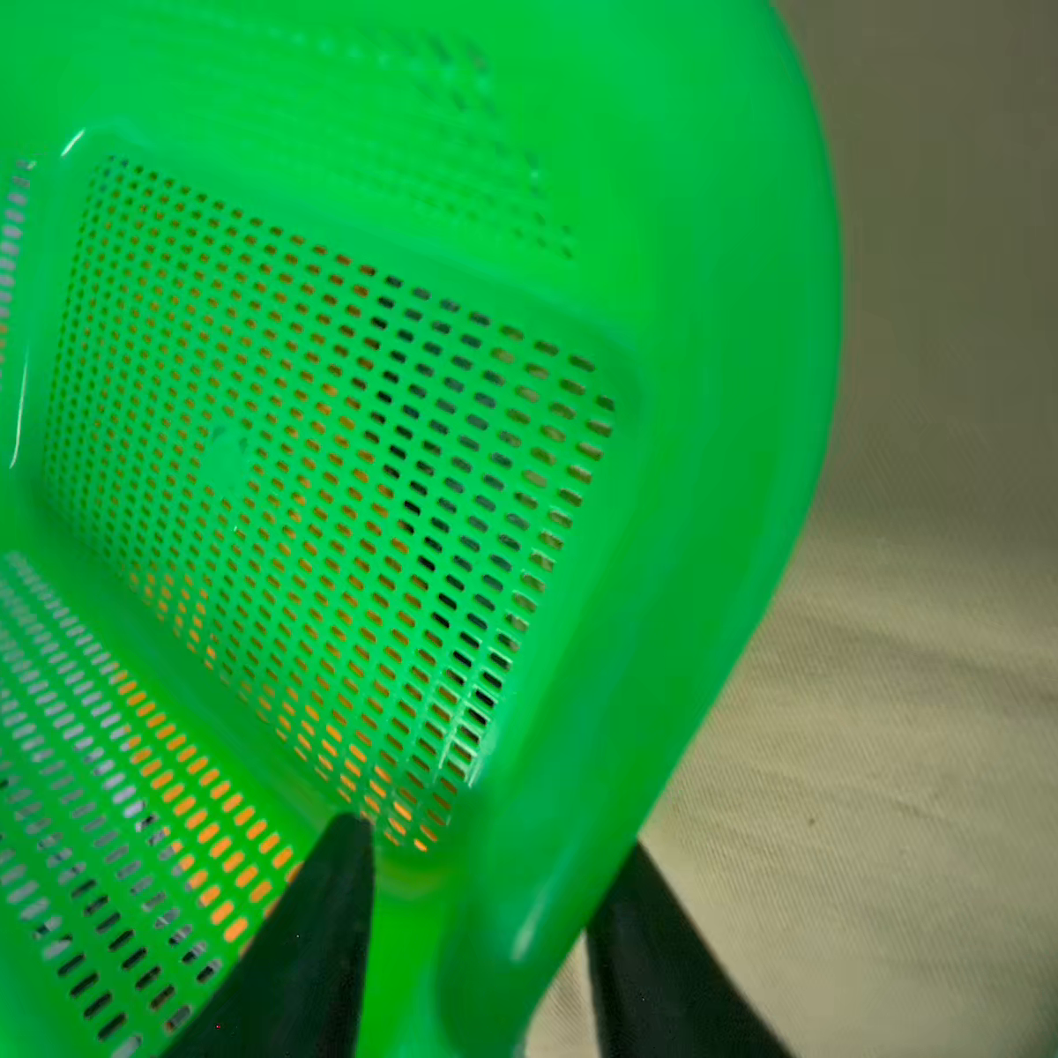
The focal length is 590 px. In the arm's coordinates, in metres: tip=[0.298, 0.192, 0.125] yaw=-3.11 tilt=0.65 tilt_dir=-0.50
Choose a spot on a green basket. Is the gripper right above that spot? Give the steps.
Green basket: at (287, 343)
Going straight down, the gripper lands at: (607, 706)
Gap right in the picture ≈ -0.114 m
Gap up in the picture ≈ 0.089 m
Picture right, in the arm's axes = (cos(yaw), sin(yaw)) = (cos(-3.11), sin(-3.11)) = (-1.000, -0.032)
Picture up, in the arm's axes = (-sin(yaw), cos(yaw)) = (0.032, -1.000)
Move = gap right × picture right + gap up × picture up = -0.114 × (-1.000, -0.032) + 0.089 × (0.032, -1.000) = (0.117, -0.085) m
Target = tip + move = (0.298, 0.192) + (0.117, -0.085) = (0.415, 0.107) m
Distance to move = √(0.117² + (-0.085)²) = 0.145 m
Lined up (within 0.02 m)? 0.145 ≥ 0.02, so no
